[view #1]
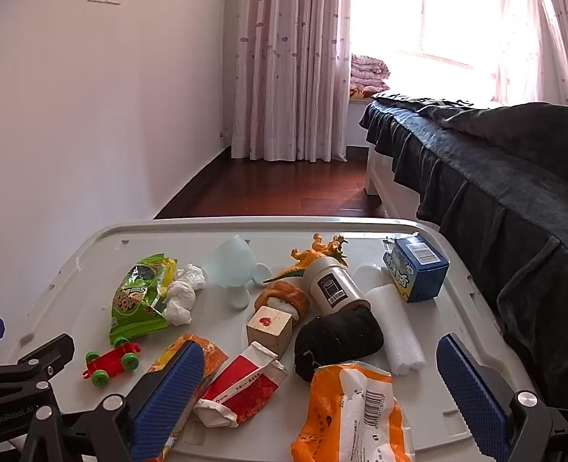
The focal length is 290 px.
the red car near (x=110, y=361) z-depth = 23.6 cm
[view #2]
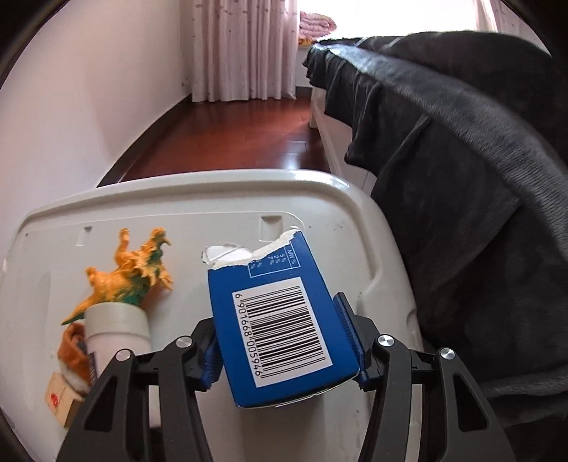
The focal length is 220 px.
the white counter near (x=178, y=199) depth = 20.3 cm
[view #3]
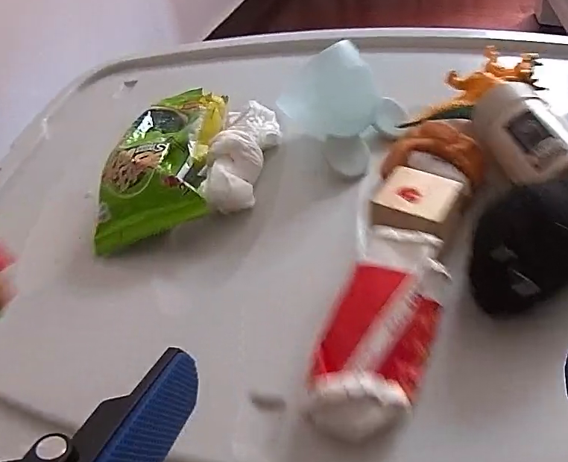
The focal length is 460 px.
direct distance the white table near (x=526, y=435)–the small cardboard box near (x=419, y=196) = 11.9 cm
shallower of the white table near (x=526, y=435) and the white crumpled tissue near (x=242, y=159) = the white table
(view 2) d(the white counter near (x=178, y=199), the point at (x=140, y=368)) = 18.1 cm
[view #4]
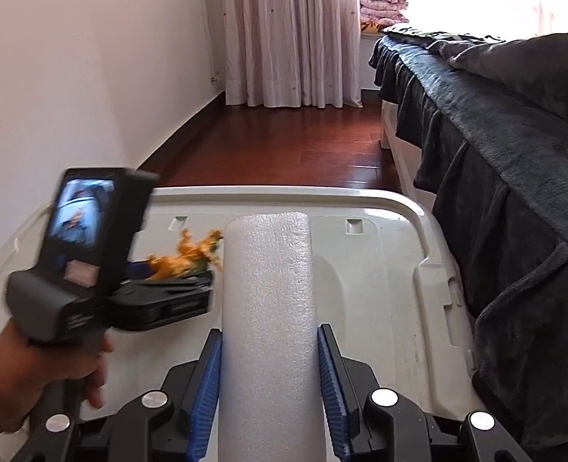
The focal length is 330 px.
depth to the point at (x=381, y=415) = 6.9 cm
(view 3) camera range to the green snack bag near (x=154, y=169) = 25.7 cm
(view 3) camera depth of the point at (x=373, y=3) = 144.7 cm
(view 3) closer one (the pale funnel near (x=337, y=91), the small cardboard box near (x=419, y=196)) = the small cardboard box
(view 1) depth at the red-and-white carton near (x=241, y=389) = 20.0 cm
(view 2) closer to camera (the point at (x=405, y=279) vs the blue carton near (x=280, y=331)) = the blue carton near (x=280, y=331)
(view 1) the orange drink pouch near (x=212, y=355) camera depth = 22.5 cm
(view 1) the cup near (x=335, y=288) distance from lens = 28.4 cm
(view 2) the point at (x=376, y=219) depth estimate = 18.6 cm
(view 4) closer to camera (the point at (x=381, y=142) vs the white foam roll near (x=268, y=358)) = the white foam roll near (x=268, y=358)
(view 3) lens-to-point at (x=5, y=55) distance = 58.2 cm
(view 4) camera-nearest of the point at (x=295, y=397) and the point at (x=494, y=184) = the point at (x=295, y=397)
